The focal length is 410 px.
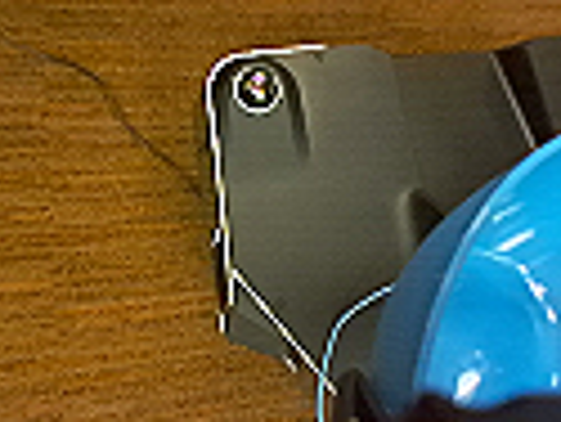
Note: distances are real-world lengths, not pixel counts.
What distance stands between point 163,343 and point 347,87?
44.7 centimetres

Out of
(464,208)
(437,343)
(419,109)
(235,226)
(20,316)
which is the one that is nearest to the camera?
(464,208)

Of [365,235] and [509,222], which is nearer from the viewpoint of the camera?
[509,222]

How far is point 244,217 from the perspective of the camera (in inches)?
16.98

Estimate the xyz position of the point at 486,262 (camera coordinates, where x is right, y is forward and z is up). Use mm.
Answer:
(84, 163, -21)

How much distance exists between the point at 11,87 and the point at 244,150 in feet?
1.632

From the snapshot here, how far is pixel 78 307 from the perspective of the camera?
644 mm

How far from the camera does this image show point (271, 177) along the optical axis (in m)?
0.445

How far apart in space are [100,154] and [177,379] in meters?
0.411

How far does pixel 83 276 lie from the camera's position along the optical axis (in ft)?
2.007

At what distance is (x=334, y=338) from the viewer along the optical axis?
406 millimetres

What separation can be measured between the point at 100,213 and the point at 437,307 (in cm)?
56.3

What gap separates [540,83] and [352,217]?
1.109 ft

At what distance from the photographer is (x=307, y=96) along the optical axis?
1.561 feet

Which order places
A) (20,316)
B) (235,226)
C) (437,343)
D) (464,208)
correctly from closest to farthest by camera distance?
(464,208) < (437,343) < (235,226) < (20,316)

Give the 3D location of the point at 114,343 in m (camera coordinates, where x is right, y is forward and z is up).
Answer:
(-0.261, 0.653, -0.209)

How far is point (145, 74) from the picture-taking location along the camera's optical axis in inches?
23.02

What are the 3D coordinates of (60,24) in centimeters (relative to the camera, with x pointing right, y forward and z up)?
(-37.1, 70.3, 31.6)

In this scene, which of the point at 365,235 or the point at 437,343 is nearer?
the point at 437,343

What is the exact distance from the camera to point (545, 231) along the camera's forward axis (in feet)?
0.522

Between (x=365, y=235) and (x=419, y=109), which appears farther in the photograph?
(x=419, y=109)

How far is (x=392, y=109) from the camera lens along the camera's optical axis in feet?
1.588
